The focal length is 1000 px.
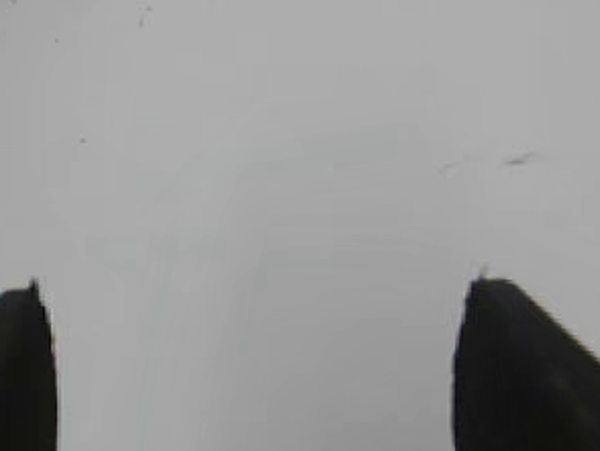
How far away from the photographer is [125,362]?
0.344 m

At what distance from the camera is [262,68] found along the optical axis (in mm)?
409

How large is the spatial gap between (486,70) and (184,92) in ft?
0.409

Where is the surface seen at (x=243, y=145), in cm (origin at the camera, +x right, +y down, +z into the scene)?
(-2.2, -3.1, 39.0)

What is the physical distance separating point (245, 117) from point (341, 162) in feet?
0.141

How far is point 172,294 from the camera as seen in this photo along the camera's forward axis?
1.171 ft

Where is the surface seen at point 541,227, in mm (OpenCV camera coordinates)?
(90, 1, 375)

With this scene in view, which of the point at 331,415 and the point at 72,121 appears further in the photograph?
the point at 72,121

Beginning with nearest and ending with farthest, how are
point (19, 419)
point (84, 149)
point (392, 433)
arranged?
point (19, 419) → point (392, 433) → point (84, 149)

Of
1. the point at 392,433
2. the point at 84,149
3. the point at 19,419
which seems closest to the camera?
the point at 19,419

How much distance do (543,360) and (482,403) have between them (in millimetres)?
14

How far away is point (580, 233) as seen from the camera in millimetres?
374

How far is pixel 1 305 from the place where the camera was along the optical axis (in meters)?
0.110

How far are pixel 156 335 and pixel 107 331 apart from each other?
0.017m

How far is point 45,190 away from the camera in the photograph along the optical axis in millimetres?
377

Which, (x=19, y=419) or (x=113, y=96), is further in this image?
(x=113, y=96)

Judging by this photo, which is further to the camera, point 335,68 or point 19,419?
point 335,68

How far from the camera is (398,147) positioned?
0.391 meters

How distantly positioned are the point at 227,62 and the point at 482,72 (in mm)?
105

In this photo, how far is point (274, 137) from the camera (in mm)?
392

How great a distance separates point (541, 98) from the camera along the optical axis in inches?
15.96

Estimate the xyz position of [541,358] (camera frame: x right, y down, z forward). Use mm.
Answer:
(24, 13, 100)

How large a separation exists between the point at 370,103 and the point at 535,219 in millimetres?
80
